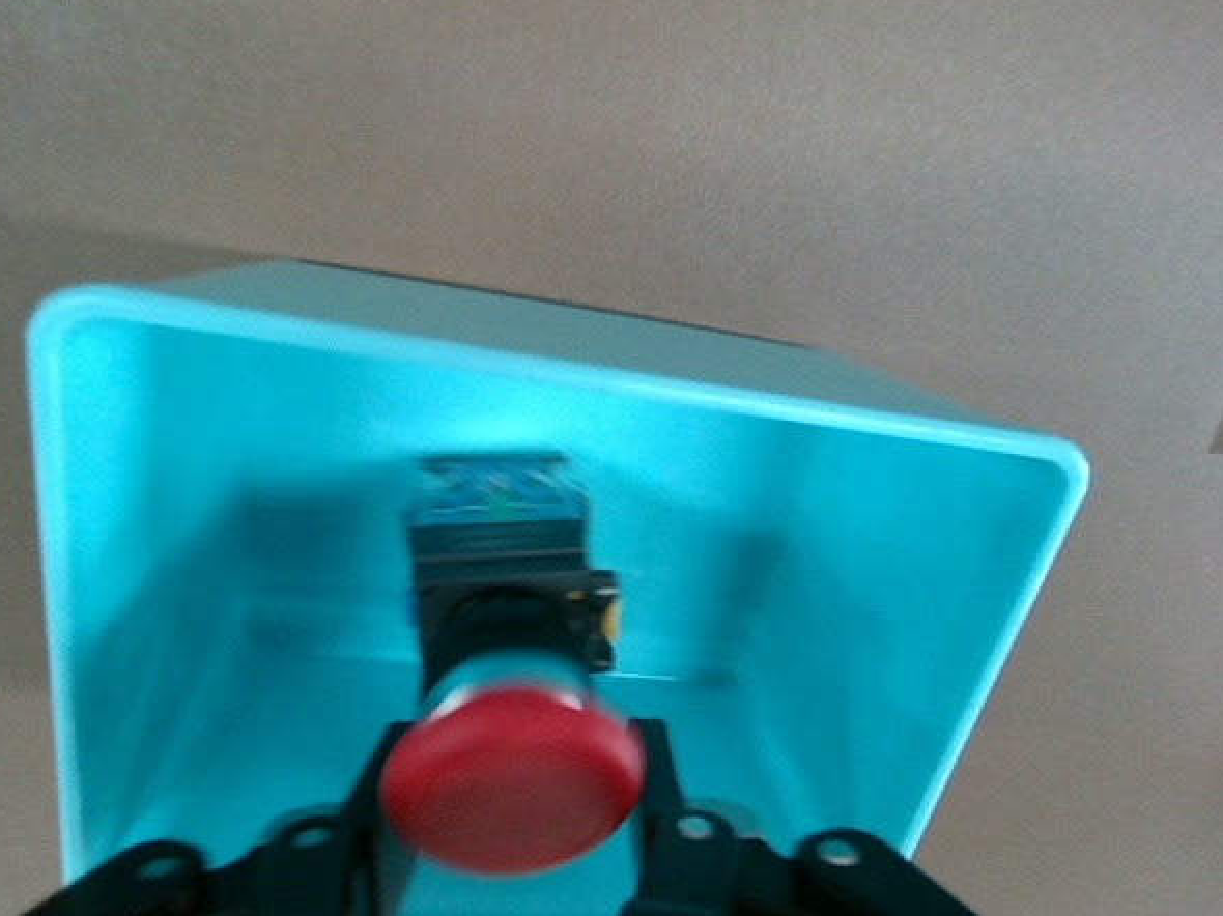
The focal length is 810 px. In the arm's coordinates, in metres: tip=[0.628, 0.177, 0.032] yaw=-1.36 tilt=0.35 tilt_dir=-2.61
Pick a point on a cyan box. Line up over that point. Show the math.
Cyan box: at (156, 560)
Going straight down, the gripper lands at: (517, 643)
Offset right in the picture ≈ -0.060 m
Offset up in the picture ≈ 0.056 m
Picture right, in the arm's axes = (cos(yaw), sin(yaw)) = (cos(-1.36), sin(-1.36)) = (0.209, -0.978)
Picture up, in the arm's axes = (-sin(yaw), cos(yaw)) = (0.978, 0.209)
Move = offset right × picture right + offset up × picture up = -0.060 × (0.209, -0.978) + 0.056 × (0.978, 0.209) = (0.042, 0.070) m
Target = tip + move = (0.628, 0.177) + (0.042, 0.070) = (0.670, 0.247) m
Length of the move = √(0.042² + 0.070²) = 0.082 m
Lined up already (within 0.02 m)? 0.082 ≥ 0.02, so no
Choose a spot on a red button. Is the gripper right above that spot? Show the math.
Red button: at (513, 771)
Going straight down, the gripper lands at: (517, 643)
Offset right in the picture ≈ -0.002 m
Offset up in the picture ≈ 0.037 m (as if seen from straight overhead; perspective puts the point's pixel below the landing spot)
Picture right, in the arm's axes = (cos(yaw), sin(yaw)) = (cos(-1.36), sin(-1.36)) = (0.209, -0.978)
Picture up, in the arm's axes = (-sin(yaw), cos(yaw)) = (0.978, 0.209)
Move = offset right × picture right + offset up × picture up = -0.002 × (0.209, -0.978) + 0.037 × (0.978, 0.209) = (0.036, 0.010) m
Target = tip + move = (0.628, 0.177) + (0.036, 0.010) = (0.664, 0.187) m
Length of the move = √(0.036² + 0.010²) = 0.037 m
Lined up (within 0.02 m)? 0.037 ≥ 0.02, so no
